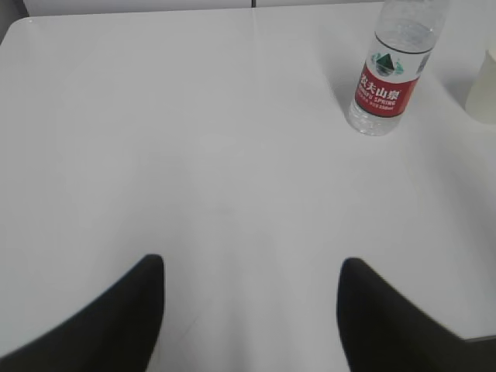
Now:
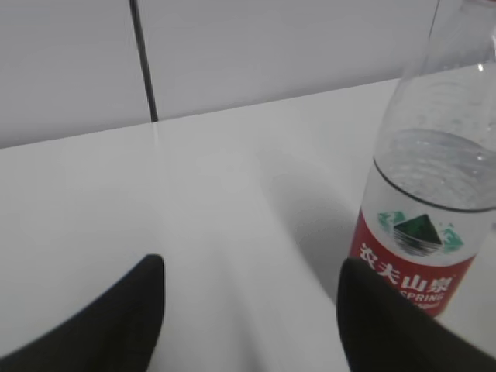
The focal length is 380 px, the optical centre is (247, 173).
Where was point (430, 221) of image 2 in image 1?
[390, 57]
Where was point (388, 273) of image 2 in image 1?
[371, 87]
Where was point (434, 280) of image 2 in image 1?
[390, 91]
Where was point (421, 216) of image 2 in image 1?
[386, 54]
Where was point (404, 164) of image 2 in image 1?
[385, 30]
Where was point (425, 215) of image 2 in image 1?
[388, 54]
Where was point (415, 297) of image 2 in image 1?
[381, 101]
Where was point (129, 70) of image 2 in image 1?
out of view
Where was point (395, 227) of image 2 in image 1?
[376, 61]
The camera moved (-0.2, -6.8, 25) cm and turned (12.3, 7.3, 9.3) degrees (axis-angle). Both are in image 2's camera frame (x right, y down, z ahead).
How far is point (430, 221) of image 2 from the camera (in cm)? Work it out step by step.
In image 1: (390, 57)
Lens distortion: small
Without the rotation = (390, 57) rotated by (-12.3, -7.3, -9.3) degrees = (320, 128)
Parallax in x = 320 − 430 = -110 px
Pixels from centre = 320 − 247 = 73 px
Depth = (focal length × move right − pixels from centre × move ahead) / parallax = (380 × (-0.2) − 73 × 25) / (-110) = (-76 − 1825) / (-110) = -1901 / (-110) = 17.3 cm
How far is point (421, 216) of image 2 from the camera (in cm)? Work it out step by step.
In image 1: (386, 54)
Lens distortion: small
Without the rotation = (386, 54) rotated by (-12.3, -7.3, -9.3) degrees = (316, 126)
Parallax in x = 316 − 421 = -105 px
Pixels from centre = 316 − 247 = 69 px
Depth = (focal length × move right − pixels from centre × move ahead) / parallax = (380 × (-0.2) − 69 × 25) / (-105) = (-76 − 1725) / (-105) = -1801 / (-105) = 17.2 cm
